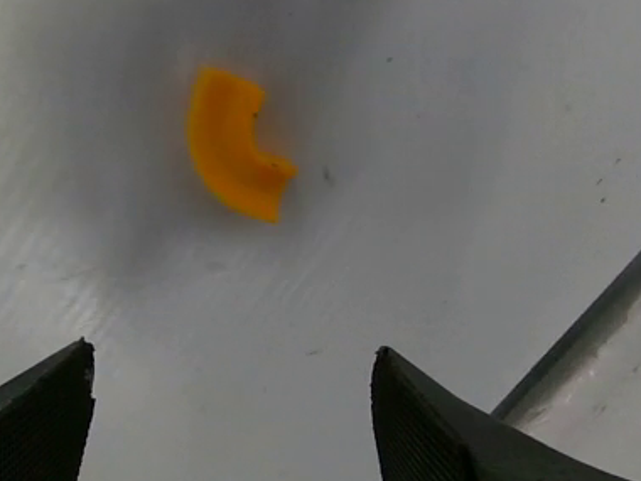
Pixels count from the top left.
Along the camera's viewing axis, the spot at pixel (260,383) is 20.6 cm out.
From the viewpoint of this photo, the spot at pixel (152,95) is 16.0 cm away.
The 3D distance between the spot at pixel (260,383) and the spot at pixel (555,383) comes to 10.7 cm.
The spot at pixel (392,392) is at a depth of 12.5 cm.
